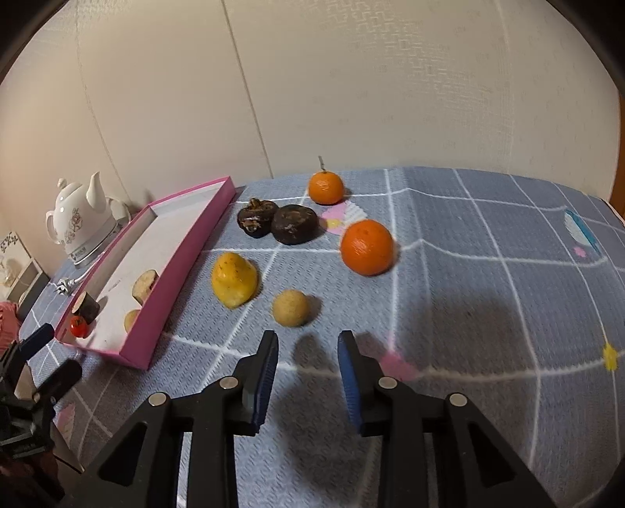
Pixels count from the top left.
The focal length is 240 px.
Is the yellow fruit located at (233, 279) more than 2 cm in width?
Answer:
Yes
